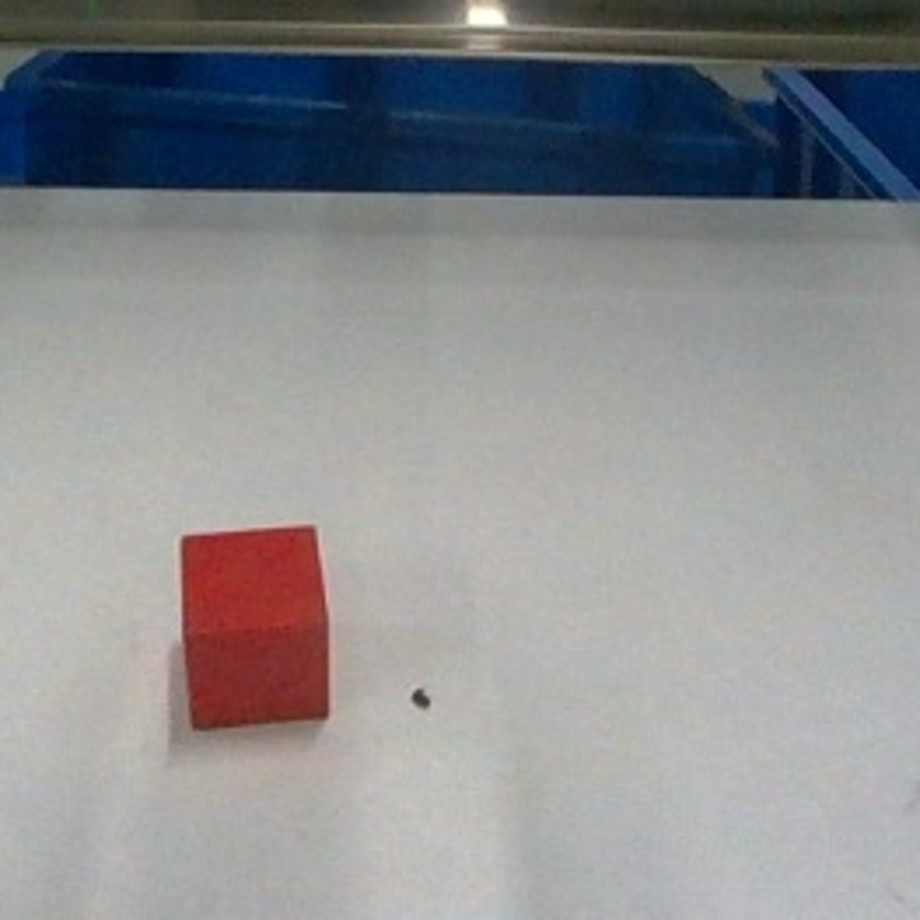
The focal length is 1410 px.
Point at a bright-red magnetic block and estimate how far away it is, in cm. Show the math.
Pixel: (253, 606)
Opposite edges: (247, 533), (263, 722)
Size in the image = sqrt((263 - 247)^2 + (722 - 533)^2) = 190 px
Physical size: about 4.6 cm
Depth = focal length * physical size / size in the image = 1410 * 4.6 / 190 = 34.1 cm
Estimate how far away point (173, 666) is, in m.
0.368
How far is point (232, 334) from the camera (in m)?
0.506
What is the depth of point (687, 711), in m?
0.360
